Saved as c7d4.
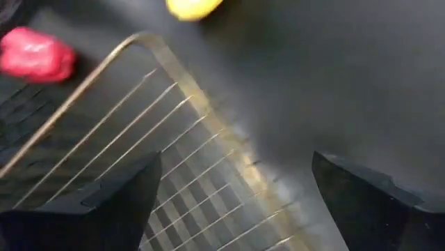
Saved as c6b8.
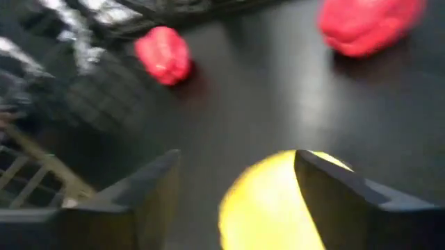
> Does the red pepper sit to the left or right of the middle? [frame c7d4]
left
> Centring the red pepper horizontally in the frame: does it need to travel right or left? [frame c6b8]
left
